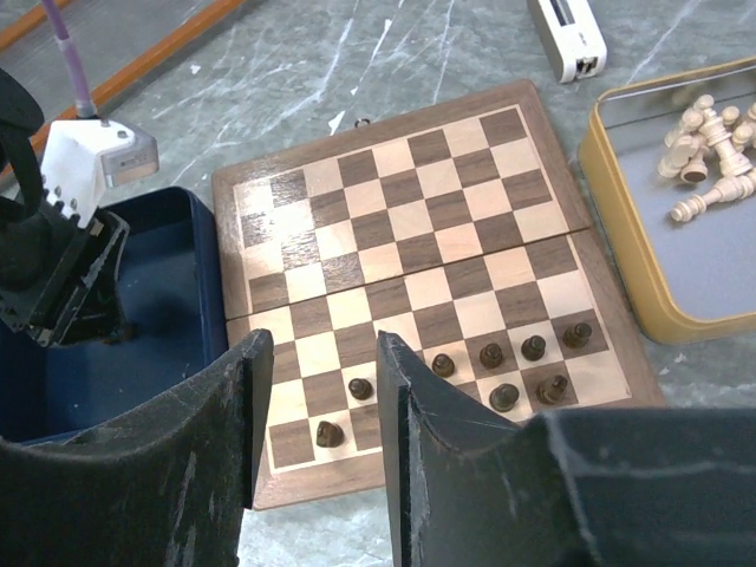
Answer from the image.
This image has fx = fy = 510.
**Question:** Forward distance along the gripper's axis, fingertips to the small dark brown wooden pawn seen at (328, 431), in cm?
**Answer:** 6.6 centimetres forward.

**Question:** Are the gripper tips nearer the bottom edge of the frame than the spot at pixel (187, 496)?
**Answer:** No.

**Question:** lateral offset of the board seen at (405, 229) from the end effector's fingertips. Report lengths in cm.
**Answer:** My estimate is 5.4 centimetres to the right.

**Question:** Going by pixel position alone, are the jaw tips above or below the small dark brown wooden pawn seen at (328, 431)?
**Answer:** The jaw tips appear above the small dark brown wooden pawn seen at (328, 431) in the picture.

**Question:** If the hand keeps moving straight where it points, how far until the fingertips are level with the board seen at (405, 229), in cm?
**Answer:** Close to 21.0 centimetres.

